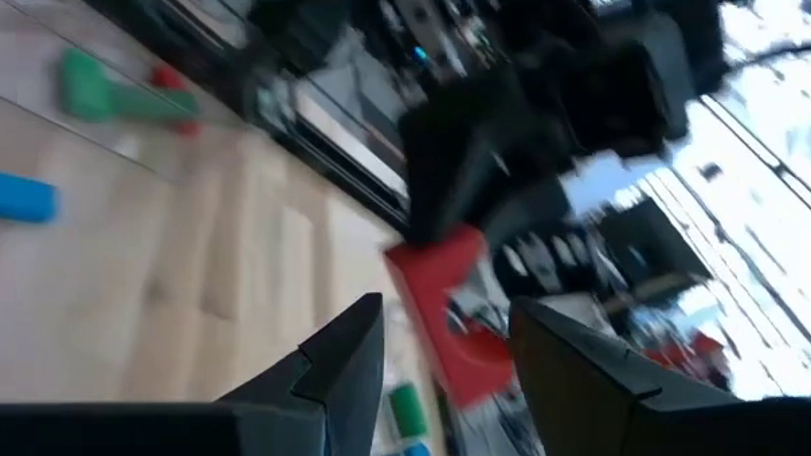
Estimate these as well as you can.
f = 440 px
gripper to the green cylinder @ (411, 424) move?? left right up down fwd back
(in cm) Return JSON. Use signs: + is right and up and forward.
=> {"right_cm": -1.4, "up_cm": -30.8, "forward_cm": 28.2}
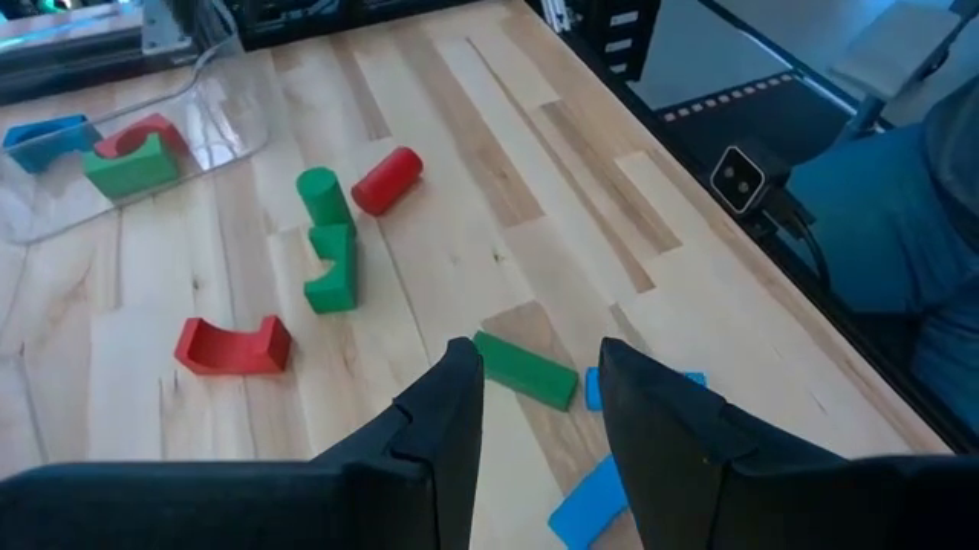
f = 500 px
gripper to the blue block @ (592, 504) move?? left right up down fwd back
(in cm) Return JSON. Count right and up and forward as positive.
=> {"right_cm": 4.4, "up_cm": -15.5, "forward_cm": 11.8}
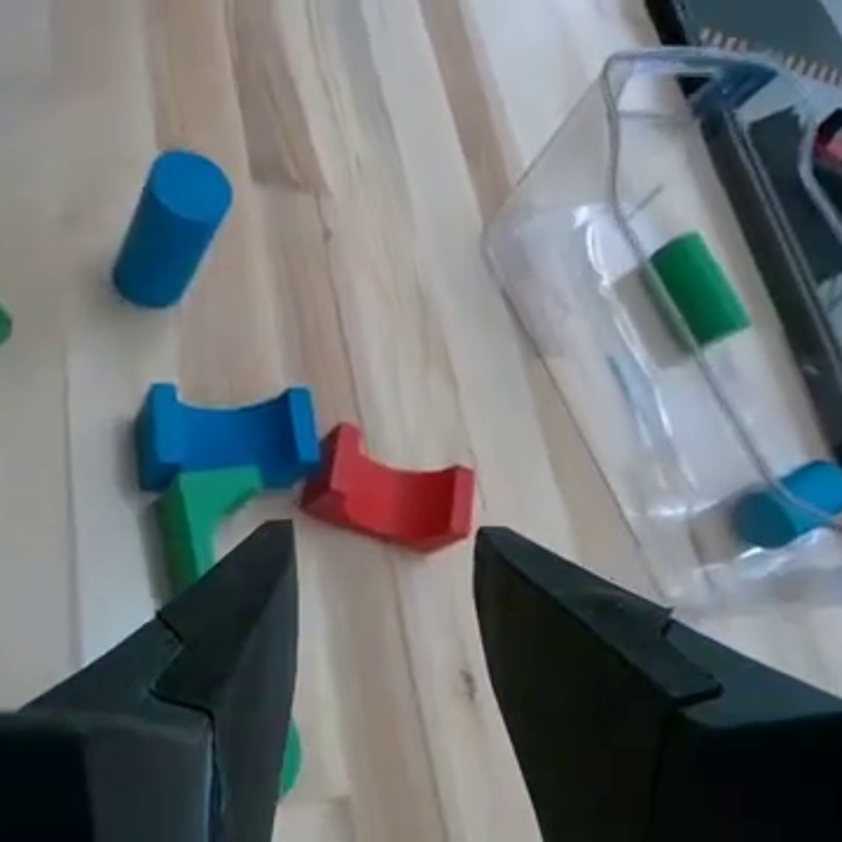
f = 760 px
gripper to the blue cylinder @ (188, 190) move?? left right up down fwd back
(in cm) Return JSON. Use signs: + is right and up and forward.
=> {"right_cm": -6.0, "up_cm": 4.0, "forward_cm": 17.5}
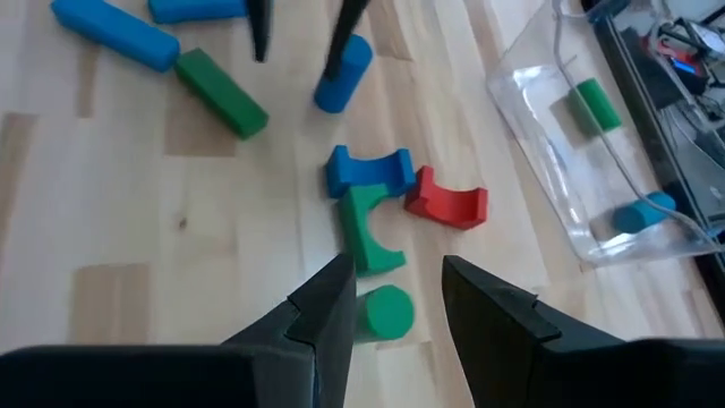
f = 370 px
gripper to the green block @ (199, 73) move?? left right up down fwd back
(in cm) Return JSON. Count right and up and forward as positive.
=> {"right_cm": -13.6, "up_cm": 5.3, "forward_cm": 18.5}
